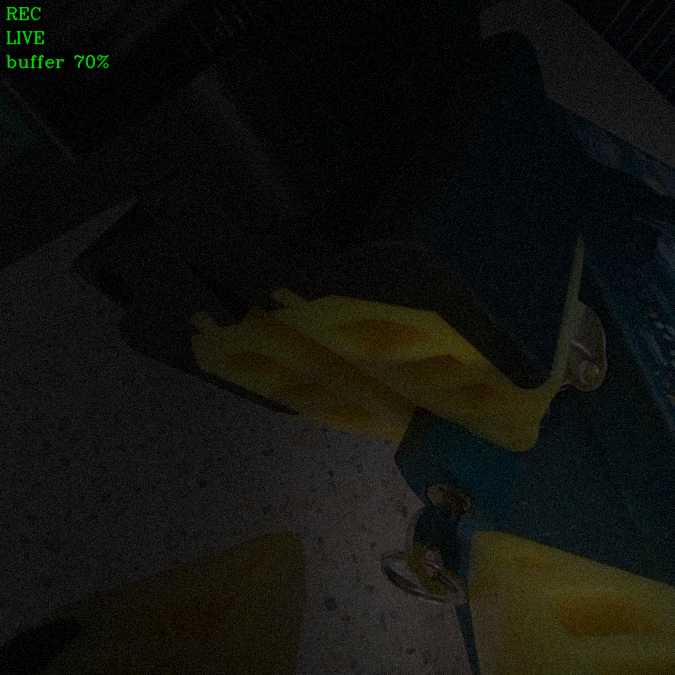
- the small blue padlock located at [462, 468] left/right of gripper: right
